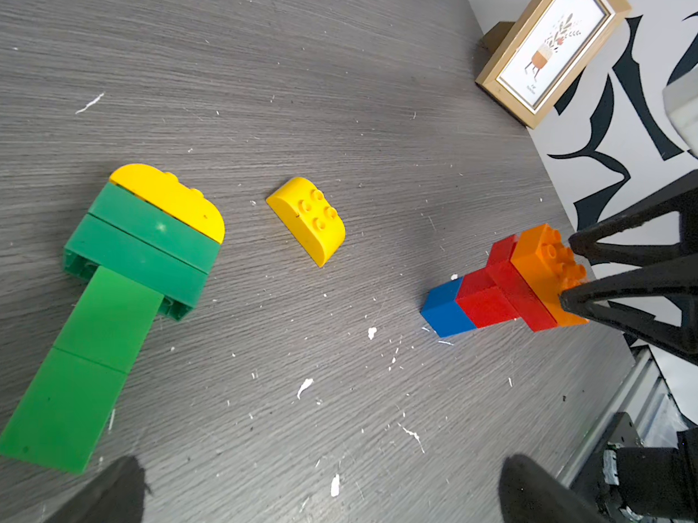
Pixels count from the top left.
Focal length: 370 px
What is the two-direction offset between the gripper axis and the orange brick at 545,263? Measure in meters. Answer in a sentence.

To line the gripper up with the orange brick at 545,263 in its own frame, it should move 0.152 meters right and 0.021 meters down.

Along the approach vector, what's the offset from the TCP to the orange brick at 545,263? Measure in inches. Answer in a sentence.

For the fingertips to be even with the orange brick at 545,263, the arm must advance 6.3 inches.

